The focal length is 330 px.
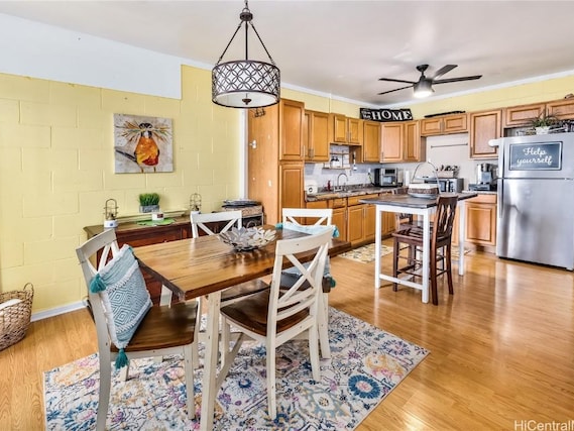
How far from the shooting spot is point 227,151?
4.11m

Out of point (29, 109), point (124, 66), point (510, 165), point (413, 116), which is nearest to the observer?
point (29, 109)

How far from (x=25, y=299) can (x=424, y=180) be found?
5.75m

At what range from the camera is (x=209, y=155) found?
3925 millimetres

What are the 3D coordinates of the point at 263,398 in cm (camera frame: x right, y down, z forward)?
(-13, 104, 186)

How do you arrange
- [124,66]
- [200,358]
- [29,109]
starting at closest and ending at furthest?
1. [200,358]
2. [29,109]
3. [124,66]

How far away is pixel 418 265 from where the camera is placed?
4.12 m

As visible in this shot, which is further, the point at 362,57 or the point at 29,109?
the point at 362,57

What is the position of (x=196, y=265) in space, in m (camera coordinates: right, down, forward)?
(-0.49, 0.27, 1.76)

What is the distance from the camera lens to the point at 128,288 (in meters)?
1.66

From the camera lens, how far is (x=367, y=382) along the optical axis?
2015 mm

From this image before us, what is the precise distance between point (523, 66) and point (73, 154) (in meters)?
5.24

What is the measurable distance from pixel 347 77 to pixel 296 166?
1455 millimetres

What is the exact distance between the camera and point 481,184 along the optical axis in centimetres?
504

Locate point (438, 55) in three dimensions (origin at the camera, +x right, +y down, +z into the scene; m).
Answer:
(1.67, -1.78, 3.72)

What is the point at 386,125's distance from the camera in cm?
614

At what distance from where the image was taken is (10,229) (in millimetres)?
2669

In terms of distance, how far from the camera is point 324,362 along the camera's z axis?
220cm

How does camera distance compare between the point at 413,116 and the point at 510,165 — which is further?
the point at 413,116

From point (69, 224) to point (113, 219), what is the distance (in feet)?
1.25

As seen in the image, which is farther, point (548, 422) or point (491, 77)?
point (491, 77)

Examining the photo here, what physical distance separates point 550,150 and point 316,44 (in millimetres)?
3163

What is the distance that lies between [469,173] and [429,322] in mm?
3683
